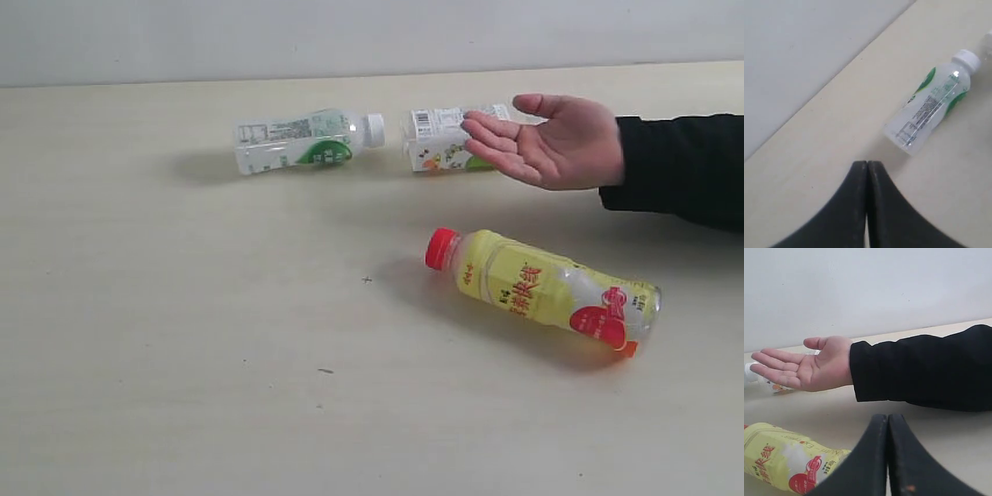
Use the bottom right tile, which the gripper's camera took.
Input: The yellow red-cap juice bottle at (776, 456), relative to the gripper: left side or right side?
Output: I'd say left.
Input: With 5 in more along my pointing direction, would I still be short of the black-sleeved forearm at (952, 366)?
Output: yep
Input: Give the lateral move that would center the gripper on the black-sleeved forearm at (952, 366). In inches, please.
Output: Roughly 3.3 in right.
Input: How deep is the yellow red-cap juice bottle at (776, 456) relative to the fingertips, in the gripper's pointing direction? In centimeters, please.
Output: The yellow red-cap juice bottle at (776, 456): 13.4 cm.
